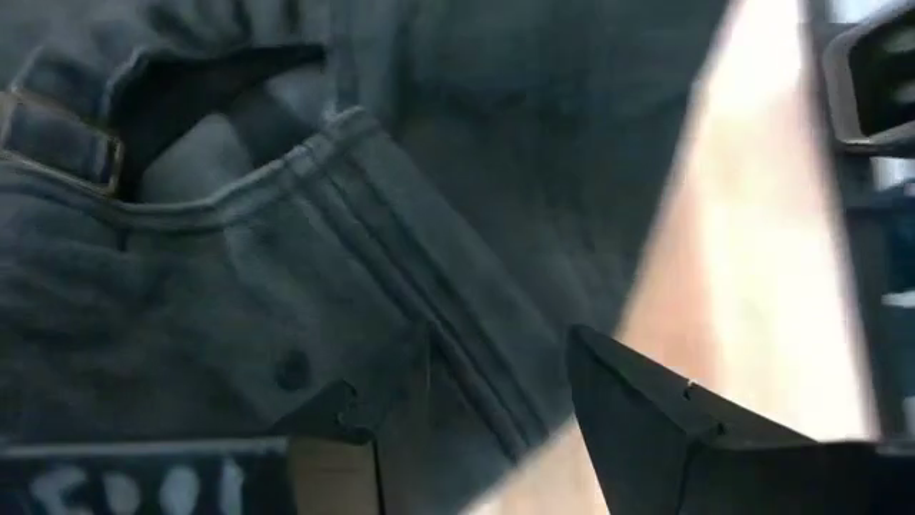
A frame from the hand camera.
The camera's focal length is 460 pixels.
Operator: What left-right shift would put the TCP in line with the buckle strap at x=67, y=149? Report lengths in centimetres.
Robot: left 9.4 cm
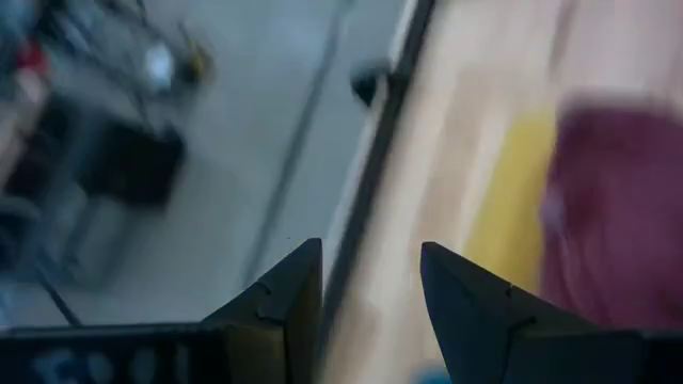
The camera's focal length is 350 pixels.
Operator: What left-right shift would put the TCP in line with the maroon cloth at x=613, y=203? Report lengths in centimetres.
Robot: right 17.9 cm
